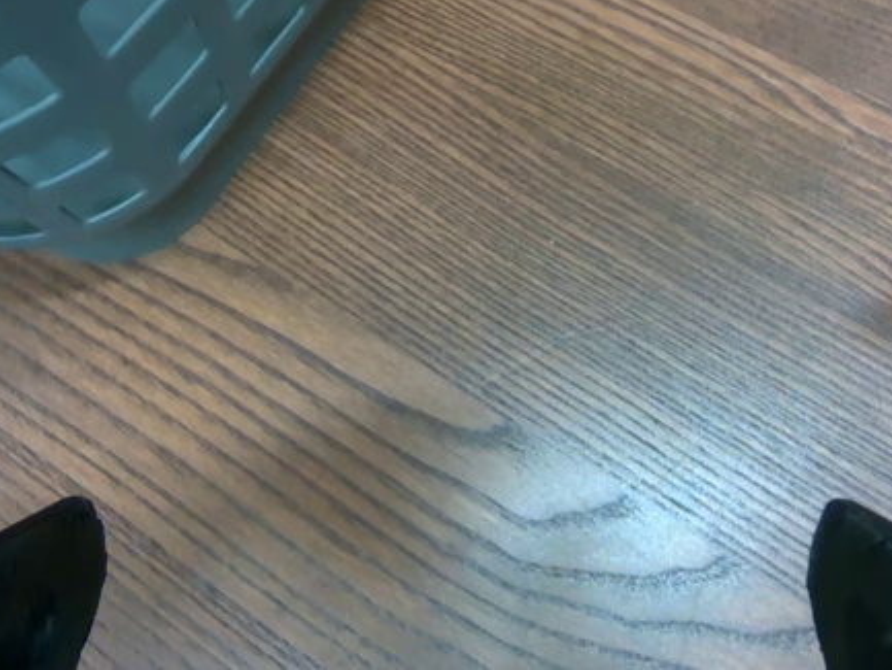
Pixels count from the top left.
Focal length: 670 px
Q: Would the gripper have to move left or right to meet the basket near [29, 64]?
A: Left.
Q: vertical offset of the basket near [29, 64] from the tool axis in the end effector's frame? I need it in inches.
A: Up: 2 inches.
Q: Tell me the along-axis distance from the gripper's tips to the basket near [29, 64]. I need it in inches.
A: About 2 inches.
